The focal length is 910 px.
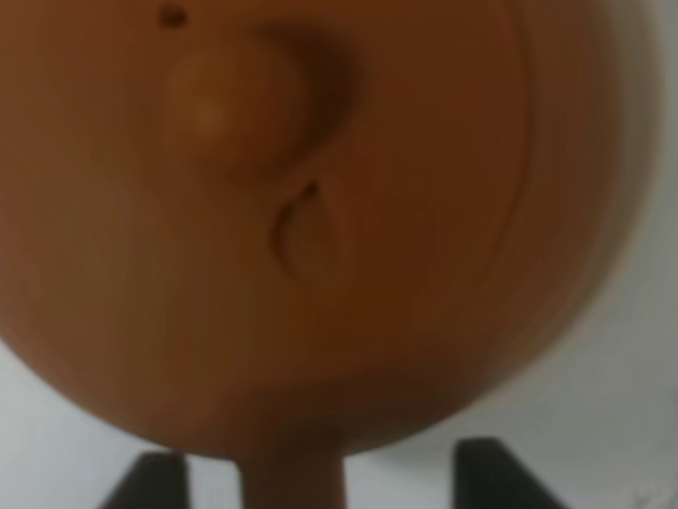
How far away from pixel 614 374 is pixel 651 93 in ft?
0.156

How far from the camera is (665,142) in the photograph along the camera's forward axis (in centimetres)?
15.7

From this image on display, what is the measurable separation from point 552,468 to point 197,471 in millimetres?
63

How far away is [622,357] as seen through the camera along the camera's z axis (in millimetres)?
162

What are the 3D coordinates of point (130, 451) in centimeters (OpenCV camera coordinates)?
(-3.9, 3.6, 16.7)

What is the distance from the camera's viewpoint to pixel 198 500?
16.8 centimetres

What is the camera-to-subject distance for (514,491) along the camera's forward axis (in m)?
0.101

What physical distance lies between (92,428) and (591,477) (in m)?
0.090

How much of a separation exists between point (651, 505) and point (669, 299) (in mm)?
36

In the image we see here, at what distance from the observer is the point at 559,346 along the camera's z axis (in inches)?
6.37

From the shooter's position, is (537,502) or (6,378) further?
(6,378)

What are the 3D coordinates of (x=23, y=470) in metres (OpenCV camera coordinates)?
(-0.059, 0.040, 0.169)

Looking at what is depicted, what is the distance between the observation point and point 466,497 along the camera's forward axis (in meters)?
0.109

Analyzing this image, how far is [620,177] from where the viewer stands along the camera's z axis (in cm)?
15.6

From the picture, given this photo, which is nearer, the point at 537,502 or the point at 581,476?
the point at 537,502

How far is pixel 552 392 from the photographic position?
16.3cm

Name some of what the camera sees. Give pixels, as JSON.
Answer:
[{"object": "lid knob", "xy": [227, 101]}, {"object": "teapot", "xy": [98, 192]}]
